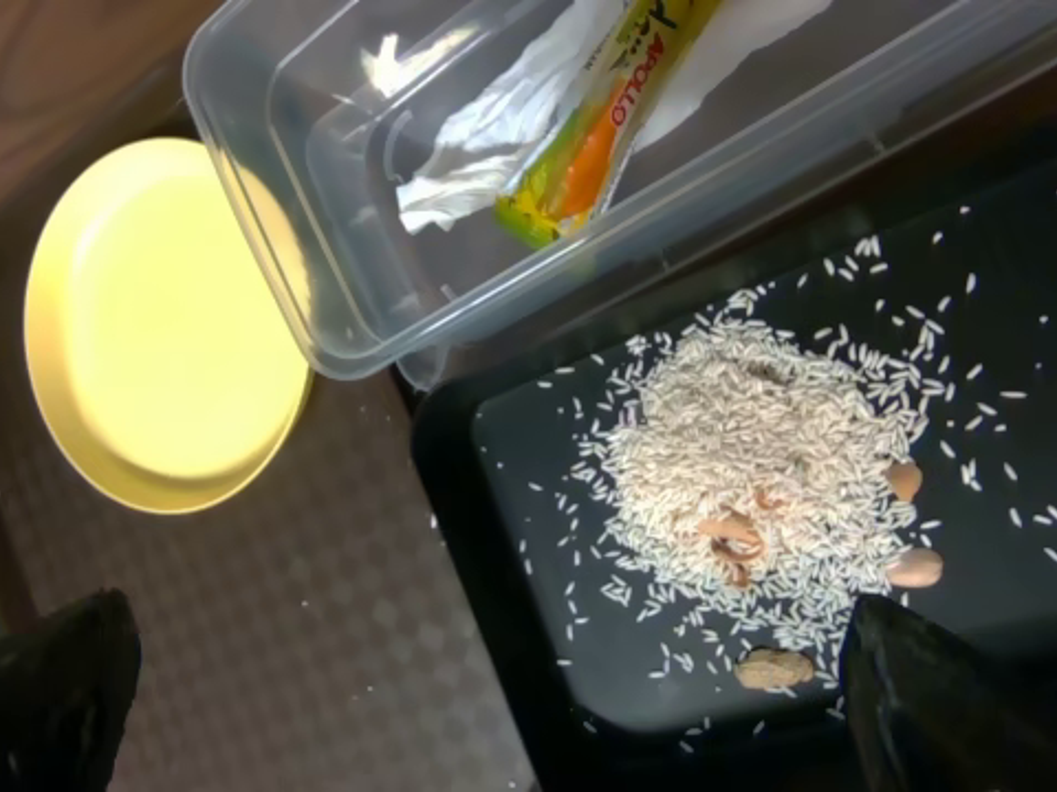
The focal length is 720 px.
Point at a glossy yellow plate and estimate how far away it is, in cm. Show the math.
Pixel: (166, 364)
Opposite edges: (76, 182), (226, 498)
Apparent size = sqrt((226 - 76)**2 + (498 - 182)**2) = 350 px
Actual size ~ 18.2 cm
Depth = focal length * actual size / apparent size = 720 * 18.2 / 350 = 37.4 cm
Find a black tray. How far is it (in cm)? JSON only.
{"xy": [1055, 216], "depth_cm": 23.4}
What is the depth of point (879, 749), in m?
0.08
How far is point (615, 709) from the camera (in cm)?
29.9
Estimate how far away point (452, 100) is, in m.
0.30
